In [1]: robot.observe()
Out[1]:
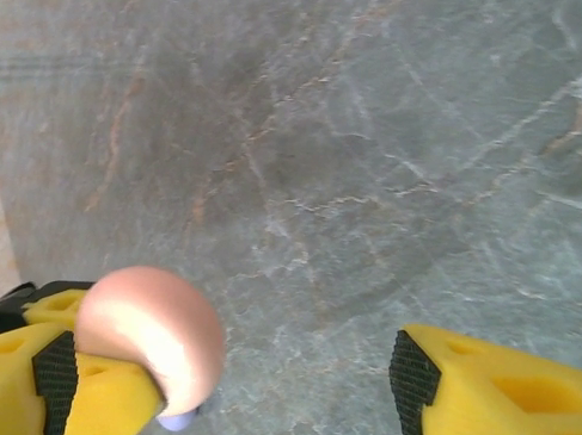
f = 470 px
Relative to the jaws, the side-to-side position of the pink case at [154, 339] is 0.022 m left.
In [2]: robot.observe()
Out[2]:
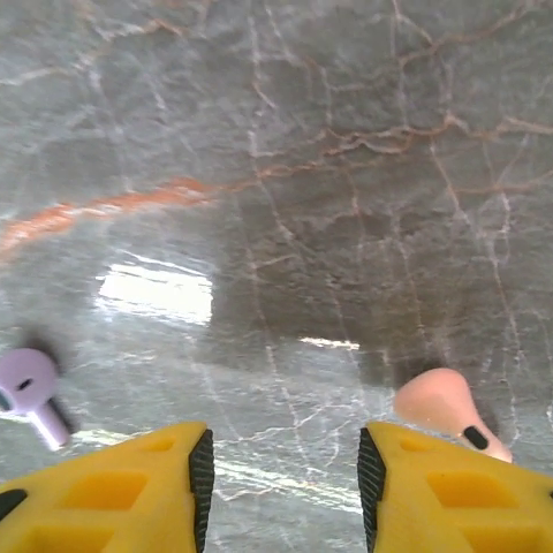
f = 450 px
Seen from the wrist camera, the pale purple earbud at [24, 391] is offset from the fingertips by 0.063 m left.
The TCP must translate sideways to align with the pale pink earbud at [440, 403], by 0.034 m right.
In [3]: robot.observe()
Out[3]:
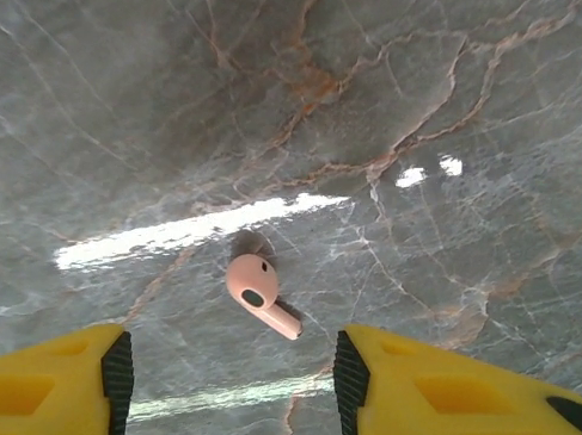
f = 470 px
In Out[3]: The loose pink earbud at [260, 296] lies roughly 0.030 m from the fingertips.
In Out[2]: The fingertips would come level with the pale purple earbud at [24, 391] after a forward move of 0.016 m.
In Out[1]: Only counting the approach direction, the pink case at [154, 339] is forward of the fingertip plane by 0.029 m.
